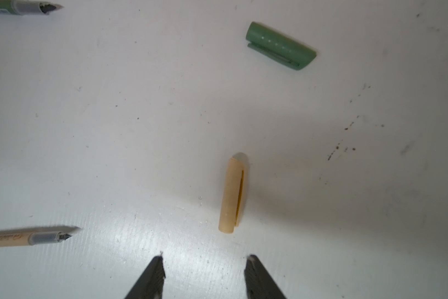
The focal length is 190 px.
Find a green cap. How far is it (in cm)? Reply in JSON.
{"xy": [290, 53], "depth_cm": 14.9}
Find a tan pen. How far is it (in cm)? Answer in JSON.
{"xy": [16, 238], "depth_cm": 17.8}
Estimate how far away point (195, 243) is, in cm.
16.7
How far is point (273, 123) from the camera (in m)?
0.160
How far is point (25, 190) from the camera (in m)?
0.188
